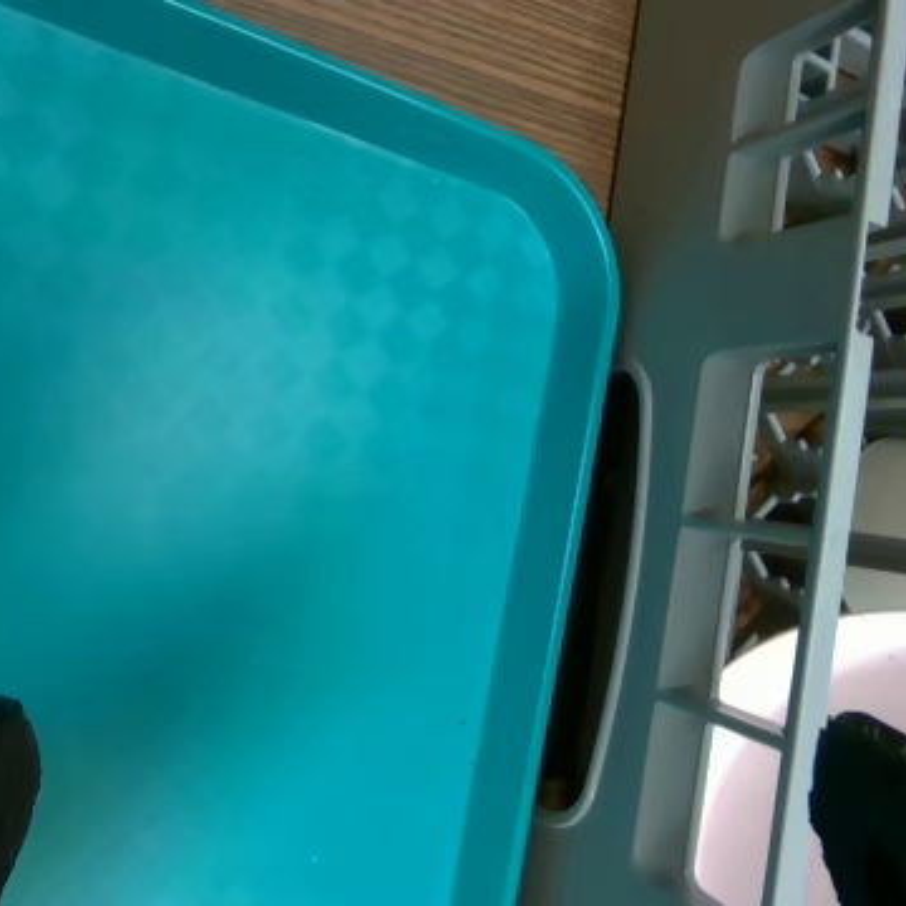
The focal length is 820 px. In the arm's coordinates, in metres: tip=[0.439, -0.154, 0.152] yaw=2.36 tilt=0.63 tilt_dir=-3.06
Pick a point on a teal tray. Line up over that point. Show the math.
Teal tray: at (119, 315)
Where the gripper would land: (191, 576)
Gap right in the picture ≈ -0.021 m
Gap up in the picture ≈ 0.074 m
Picture right, in the arm's axes = (cos(yaw), sin(yaw)) = (cos(2.36), sin(2.36)) = (-0.710, 0.704)
Picture up, in the arm's axes = (-sin(yaw), cos(yaw)) = (-0.704, -0.710)
Move = gap right × picture right + gap up × picture up = -0.021 × (-0.710, 0.704) + 0.074 × (-0.704, -0.710) = (-0.037, -0.067) m
New position = tip + move = (0.439, -0.154) + (-0.037, -0.067) = (0.402, -0.221) m
Distance to move = √((-0.037)² + (-0.067)²) = 0.077 m
Already lined up (within 0.02 m)? 0.077 ≥ 0.02, so no
